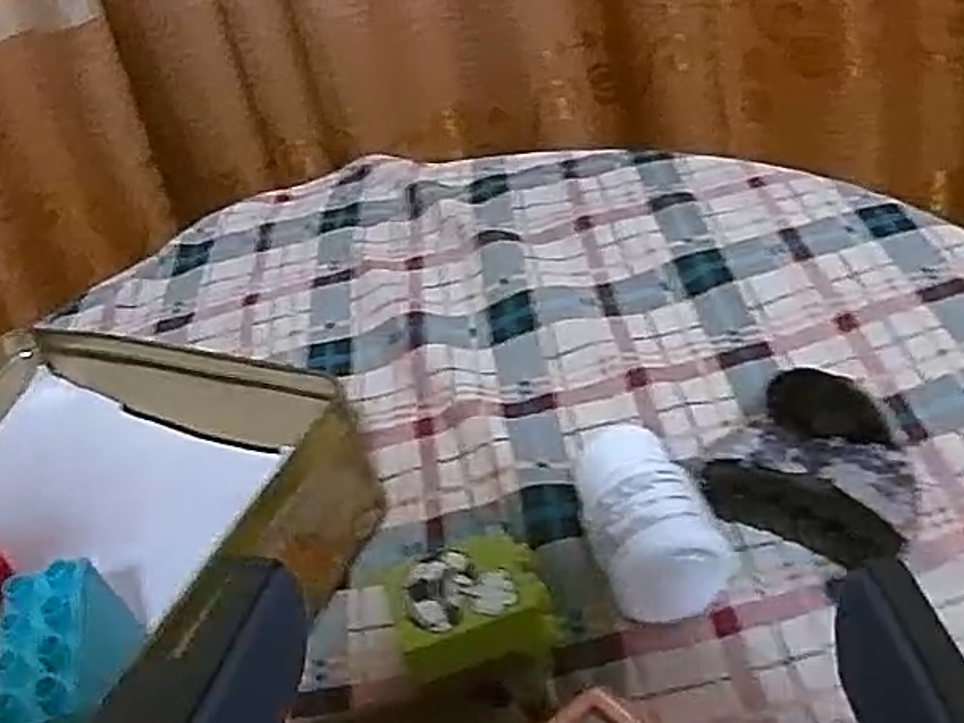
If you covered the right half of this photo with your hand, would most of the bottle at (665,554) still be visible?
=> no
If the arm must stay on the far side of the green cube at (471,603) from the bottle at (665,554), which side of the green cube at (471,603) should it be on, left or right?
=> left
